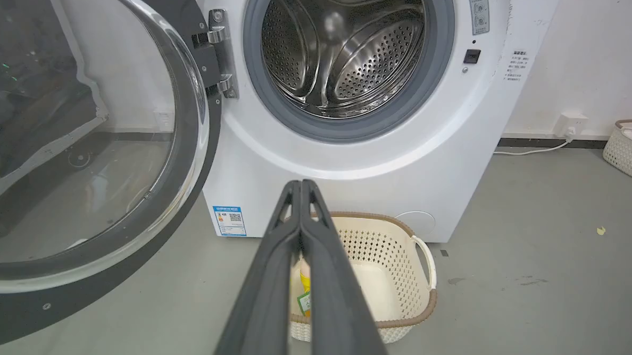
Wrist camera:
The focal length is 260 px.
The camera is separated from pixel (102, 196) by 0.304 m.
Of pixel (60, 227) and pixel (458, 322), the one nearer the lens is pixel (60, 227).
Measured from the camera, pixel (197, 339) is 0.514 m away.
